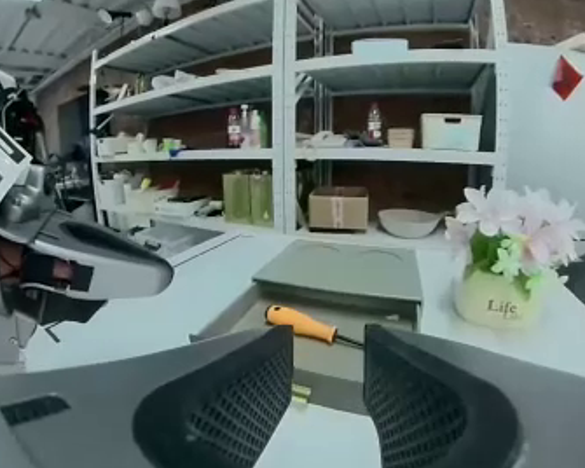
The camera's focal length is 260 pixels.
Euclidean distance the spot at pixel x=460, y=77 to the spot at pixel x=453, y=210 (millimetres): 818
distance camera to the spot at pixel x=453, y=210 (millimetres): 1495
the spot at pixel x=407, y=9 z distance from camera (millimetres): 1073
the spot at pixel x=395, y=213 range from camera (millimetres): 1353
d(the spot at pixel x=407, y=9, the spot at pixel x=395, y=213) (millimetres): 1181
